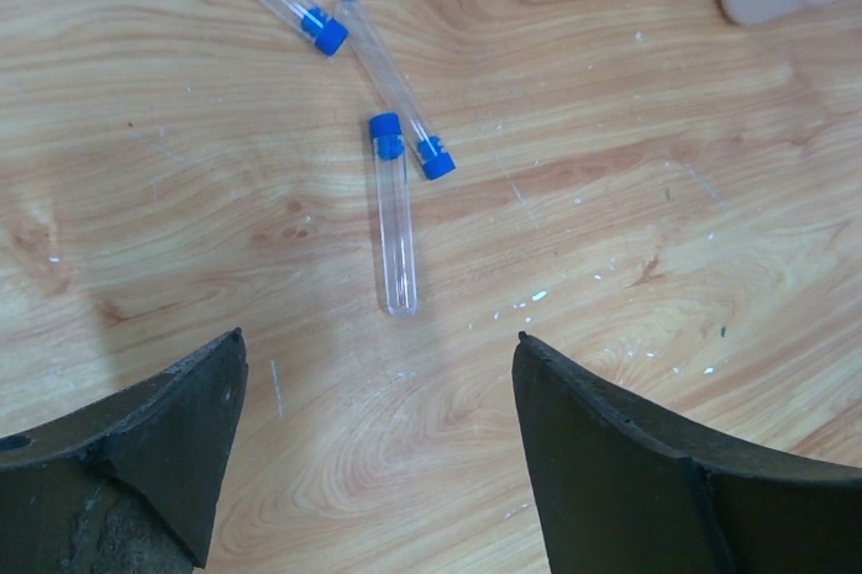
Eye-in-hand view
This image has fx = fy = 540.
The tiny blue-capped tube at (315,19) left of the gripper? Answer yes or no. Yes
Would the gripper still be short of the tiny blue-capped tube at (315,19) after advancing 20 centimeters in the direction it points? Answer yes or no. No
